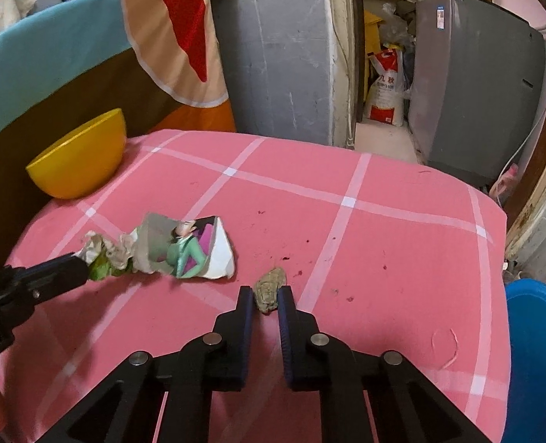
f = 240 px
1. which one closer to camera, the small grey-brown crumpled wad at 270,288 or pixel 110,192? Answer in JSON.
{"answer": "small grey-brown crumpled wad at 270,288"}
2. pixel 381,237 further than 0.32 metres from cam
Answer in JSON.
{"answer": false}
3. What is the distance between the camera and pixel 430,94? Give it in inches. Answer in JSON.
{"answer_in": 28.3}
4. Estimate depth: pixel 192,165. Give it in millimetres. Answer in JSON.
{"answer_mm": 206}
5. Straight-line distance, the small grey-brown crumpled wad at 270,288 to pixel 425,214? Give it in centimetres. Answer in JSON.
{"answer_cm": 11.3}
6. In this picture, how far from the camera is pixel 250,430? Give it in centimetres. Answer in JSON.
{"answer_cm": 7.2}
